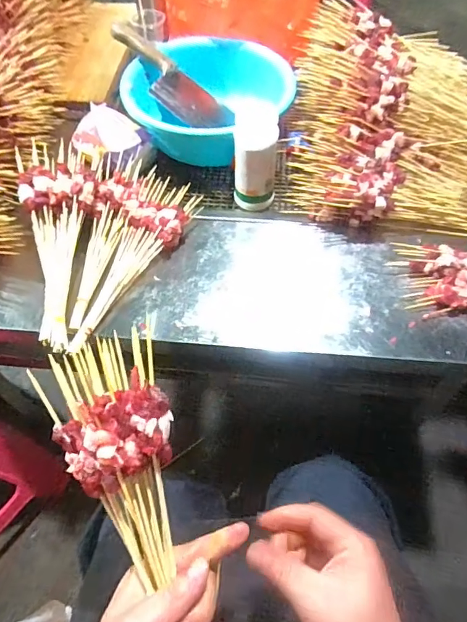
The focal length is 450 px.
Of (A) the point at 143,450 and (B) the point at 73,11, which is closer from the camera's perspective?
(A) the point at 143,450

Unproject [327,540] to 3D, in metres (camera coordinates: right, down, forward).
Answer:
(0.073, 0.178, 0.346)

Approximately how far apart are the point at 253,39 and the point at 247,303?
59.2cm

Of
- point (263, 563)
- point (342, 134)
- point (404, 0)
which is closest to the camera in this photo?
point (263, 563)

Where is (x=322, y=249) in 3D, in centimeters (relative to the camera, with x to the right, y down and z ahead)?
(13.5, -9.4, 68.2)

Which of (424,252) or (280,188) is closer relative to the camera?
(424,252)

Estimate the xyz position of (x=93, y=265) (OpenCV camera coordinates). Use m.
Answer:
(-0.201, -0.066, 0.641)

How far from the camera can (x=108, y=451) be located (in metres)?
0.289

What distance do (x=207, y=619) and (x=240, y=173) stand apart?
0.574m

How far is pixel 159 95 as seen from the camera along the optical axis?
785 millimetres

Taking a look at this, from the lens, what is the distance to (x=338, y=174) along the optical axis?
0.655 m

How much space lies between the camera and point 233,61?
0.853m

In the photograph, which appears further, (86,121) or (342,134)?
(86,121)

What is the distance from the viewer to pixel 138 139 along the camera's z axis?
2.471 ft

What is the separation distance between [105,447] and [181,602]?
0.416ft

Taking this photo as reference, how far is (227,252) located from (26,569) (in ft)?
2.713

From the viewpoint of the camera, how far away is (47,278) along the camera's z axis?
0.607 metres

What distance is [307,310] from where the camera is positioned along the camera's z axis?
0.623 meters

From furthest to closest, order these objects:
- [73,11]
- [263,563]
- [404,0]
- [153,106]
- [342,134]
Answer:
[404,0] > [73,11] > [153,106] > [342,134] > [263,563]

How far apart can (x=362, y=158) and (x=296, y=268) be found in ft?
0.609

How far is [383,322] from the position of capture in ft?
1.983

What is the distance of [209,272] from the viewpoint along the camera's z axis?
2.157 ft

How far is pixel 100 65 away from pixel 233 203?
1.484 ft
